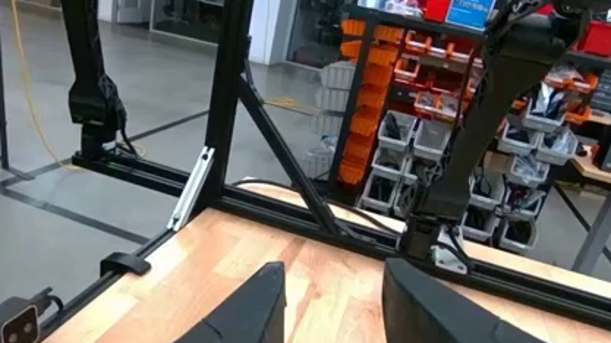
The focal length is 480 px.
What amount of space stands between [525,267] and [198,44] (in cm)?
622.8

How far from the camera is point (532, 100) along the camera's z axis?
2.441 m

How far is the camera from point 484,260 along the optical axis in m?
0.864

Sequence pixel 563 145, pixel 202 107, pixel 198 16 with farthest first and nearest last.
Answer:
pixel 198 16 > pixel 202 107 > pixel 563 145

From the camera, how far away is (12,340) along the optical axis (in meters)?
0.425

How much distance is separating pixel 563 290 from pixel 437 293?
840 mm

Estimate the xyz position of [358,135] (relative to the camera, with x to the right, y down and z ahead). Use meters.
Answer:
(0.356, -0.241, 3.276)

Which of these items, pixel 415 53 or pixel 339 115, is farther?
pixel 339 115

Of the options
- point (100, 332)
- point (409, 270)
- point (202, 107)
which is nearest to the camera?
point (409, 270)

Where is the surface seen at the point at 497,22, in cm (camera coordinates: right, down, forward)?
(22.3, -17.3, 56.9)

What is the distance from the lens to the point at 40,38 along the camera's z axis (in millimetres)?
5214

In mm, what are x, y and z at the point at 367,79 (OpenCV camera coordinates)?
(406, -609, 3218)

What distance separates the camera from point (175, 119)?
4251 millimetres

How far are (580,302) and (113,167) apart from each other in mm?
868

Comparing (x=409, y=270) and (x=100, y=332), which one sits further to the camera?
(x=100, y=332)

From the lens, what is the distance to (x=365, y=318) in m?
0.633

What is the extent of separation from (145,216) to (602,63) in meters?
2.590

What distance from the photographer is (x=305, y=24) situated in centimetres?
560.1

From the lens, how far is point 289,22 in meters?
5.635

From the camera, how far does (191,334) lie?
0.067 m

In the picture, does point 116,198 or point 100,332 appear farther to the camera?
point 116,198

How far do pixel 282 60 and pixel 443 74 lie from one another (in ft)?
10.546

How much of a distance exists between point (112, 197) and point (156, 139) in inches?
35.33
